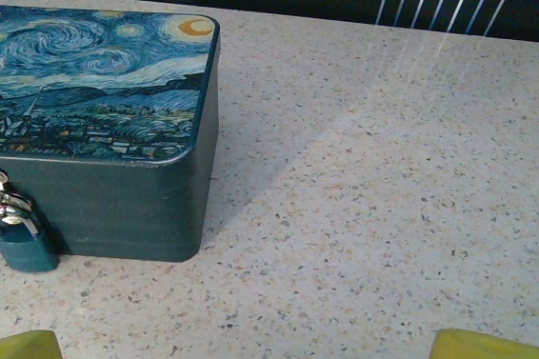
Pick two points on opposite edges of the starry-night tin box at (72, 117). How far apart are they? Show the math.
Actual size ~ 14.3 cm
Edge pixels: (66, 254), (78, 9)
Apparent size = sqrt((78 - 66)**2 + (254 - 9)**2) = 245 px
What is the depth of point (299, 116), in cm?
28.4
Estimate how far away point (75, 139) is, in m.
0.148
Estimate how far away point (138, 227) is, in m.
0.175
